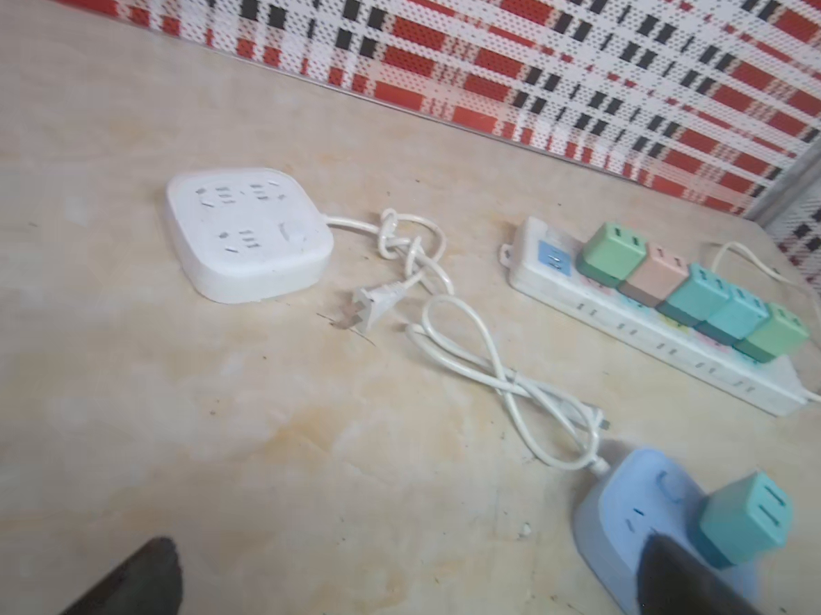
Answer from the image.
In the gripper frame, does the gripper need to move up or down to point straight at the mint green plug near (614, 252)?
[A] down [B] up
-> A
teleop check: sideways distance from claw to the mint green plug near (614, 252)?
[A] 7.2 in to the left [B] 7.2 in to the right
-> B
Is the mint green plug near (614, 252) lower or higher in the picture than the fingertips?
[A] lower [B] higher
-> B
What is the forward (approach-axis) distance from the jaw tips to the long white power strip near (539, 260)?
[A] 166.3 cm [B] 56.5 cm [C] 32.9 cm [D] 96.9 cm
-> C
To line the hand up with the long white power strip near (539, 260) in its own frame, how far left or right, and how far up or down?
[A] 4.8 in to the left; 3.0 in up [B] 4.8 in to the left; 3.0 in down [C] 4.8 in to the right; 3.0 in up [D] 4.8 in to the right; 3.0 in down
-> D
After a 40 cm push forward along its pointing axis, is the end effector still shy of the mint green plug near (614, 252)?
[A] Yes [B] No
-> B
